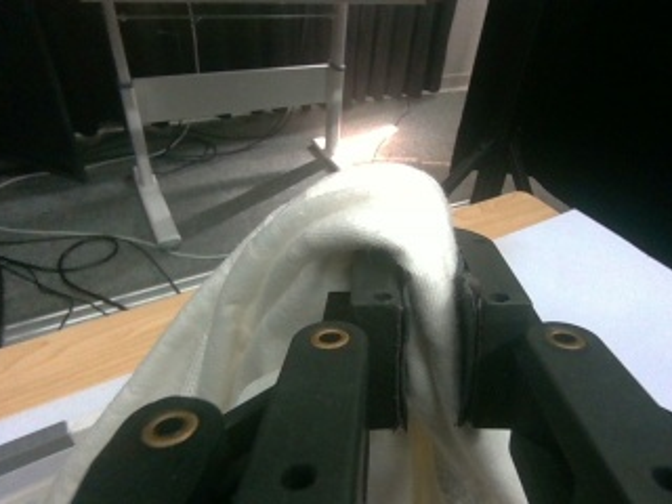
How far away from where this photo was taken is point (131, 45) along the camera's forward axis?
1.59m

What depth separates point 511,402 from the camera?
0.08 meters

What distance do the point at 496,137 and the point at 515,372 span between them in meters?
1.60

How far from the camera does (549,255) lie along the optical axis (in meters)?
0.57

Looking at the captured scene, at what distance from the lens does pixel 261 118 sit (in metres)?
2.22

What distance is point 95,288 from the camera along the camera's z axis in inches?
52.67

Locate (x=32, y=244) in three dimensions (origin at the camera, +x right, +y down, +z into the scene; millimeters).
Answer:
(-910, -22, 1459)

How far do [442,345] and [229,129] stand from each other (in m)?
2.16

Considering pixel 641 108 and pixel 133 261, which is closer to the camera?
pixel 641 108

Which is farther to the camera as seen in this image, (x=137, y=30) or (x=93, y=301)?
(x=137, y=30)

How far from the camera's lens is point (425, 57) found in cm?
243.9

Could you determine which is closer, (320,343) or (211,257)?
(320,343)

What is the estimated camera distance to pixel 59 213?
1.58 metres

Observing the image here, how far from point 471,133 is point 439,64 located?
3.779 feet

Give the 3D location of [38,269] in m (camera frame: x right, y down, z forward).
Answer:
(-0.844, 0.051, 1.381)

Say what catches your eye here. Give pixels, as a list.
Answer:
- cloth (374, 211)

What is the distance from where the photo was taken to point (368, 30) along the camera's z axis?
7.124 feet

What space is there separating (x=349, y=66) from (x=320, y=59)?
0.674ft
